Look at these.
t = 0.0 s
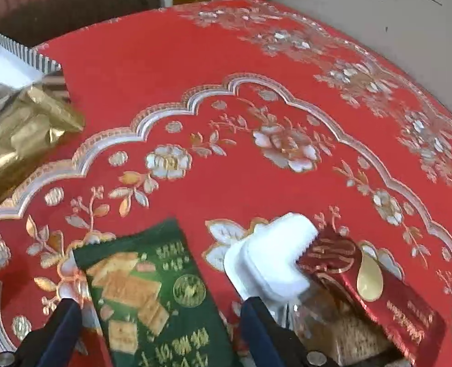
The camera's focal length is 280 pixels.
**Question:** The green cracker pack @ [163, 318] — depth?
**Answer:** about 10 centimeters

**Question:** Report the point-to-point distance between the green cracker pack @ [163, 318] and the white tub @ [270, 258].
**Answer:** about 5 centimeters

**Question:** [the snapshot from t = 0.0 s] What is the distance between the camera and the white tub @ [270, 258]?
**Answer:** about 12 centimeters

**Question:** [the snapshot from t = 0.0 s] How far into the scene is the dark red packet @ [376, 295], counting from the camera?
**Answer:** about 10 centimeters

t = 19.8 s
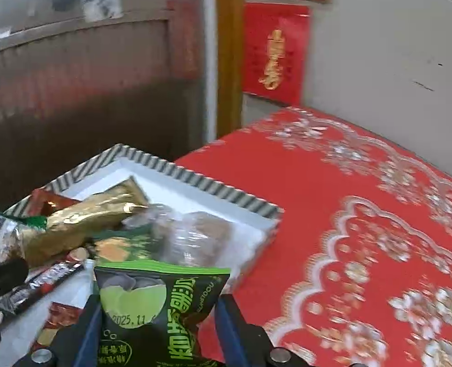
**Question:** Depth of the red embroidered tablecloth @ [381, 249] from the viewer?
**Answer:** about 29 centimeters

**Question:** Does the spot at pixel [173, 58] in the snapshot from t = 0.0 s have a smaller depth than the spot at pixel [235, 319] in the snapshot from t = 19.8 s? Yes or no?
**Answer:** no

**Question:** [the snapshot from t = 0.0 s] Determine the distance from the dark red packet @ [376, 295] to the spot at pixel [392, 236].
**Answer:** about 8 centimeters

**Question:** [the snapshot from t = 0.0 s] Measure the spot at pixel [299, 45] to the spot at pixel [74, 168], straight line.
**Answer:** about 31 centimeters

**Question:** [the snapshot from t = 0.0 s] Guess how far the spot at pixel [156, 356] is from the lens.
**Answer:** about 9 centimeters

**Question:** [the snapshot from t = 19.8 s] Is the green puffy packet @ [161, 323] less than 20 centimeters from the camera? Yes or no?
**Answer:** yes

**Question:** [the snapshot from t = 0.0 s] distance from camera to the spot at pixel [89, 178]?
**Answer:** about 15 centimeters

